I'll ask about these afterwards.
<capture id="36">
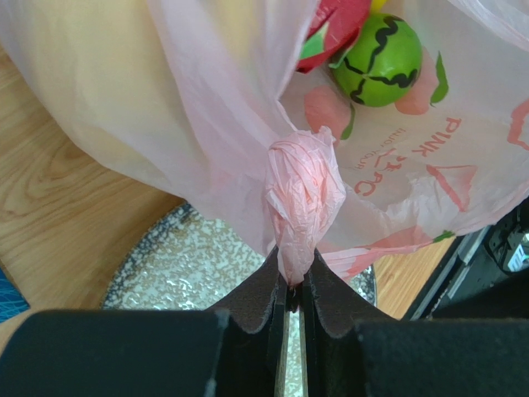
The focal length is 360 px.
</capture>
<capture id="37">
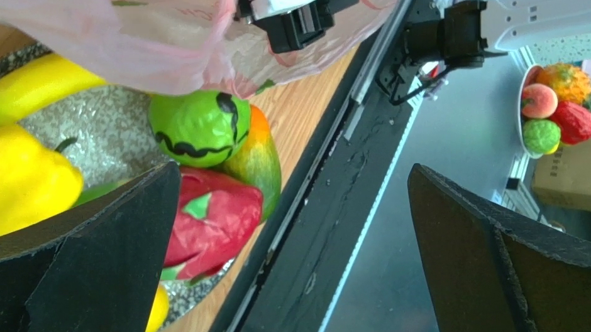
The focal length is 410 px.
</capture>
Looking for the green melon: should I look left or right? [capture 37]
left
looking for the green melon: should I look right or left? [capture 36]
right
